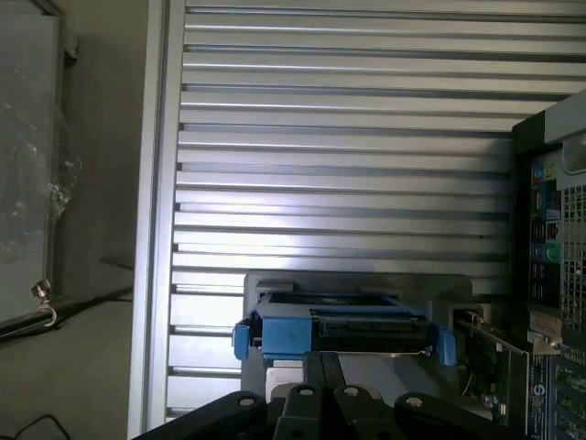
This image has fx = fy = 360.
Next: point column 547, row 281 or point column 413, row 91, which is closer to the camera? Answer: point column 547, row 281
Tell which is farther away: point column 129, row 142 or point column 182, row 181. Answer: point column 129, row 142
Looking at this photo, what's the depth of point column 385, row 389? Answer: 33.1 cm
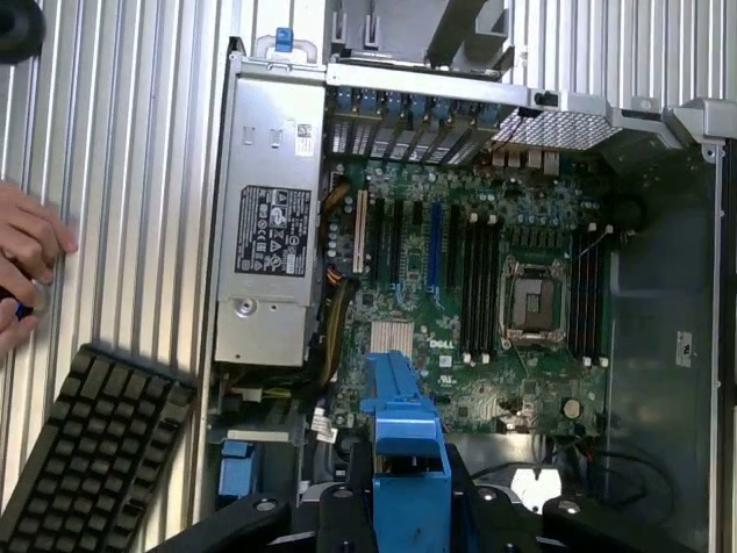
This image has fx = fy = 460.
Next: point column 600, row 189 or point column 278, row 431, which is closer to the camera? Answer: point column 278, row 431
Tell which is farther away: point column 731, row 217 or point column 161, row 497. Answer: point column 161, row 497
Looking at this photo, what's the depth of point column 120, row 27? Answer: 49.7 cm
